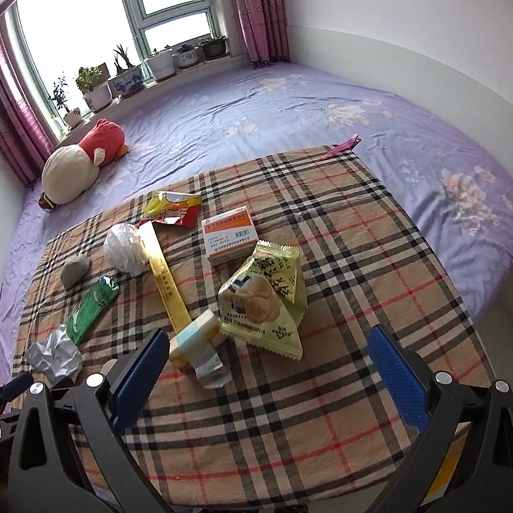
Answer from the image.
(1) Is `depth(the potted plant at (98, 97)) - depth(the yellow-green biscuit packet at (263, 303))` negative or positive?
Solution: positive
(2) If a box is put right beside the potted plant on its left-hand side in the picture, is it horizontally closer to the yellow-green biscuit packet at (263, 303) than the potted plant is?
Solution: no
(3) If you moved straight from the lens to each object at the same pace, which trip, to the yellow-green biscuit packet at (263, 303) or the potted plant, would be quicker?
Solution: the yellow-green biscuit packet
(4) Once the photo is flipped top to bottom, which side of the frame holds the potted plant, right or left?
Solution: left
